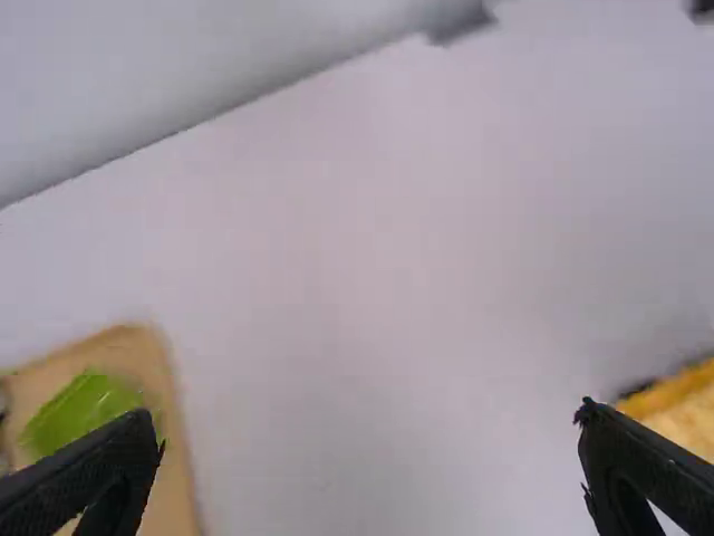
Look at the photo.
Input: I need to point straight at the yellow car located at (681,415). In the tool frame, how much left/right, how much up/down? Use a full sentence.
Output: The in-plane displacement from the gripper axis to the yellow car located at (681,415) amounts to 18 cm right and 11 cm down.
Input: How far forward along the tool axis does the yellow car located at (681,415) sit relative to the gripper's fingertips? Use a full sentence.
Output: Moving straight along its axis, the tool tip reaches the level of the yellow car located at (681,415) after 12 cm.
